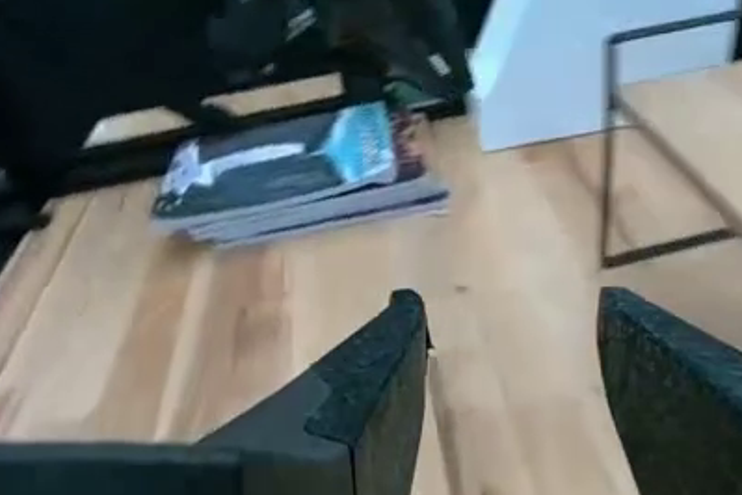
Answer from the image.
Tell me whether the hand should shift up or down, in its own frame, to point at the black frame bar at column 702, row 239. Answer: down
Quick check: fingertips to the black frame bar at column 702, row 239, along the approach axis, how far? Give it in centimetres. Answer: around 33.5 centimetres
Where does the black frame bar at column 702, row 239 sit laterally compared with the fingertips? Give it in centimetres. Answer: 17.9 centimetres right
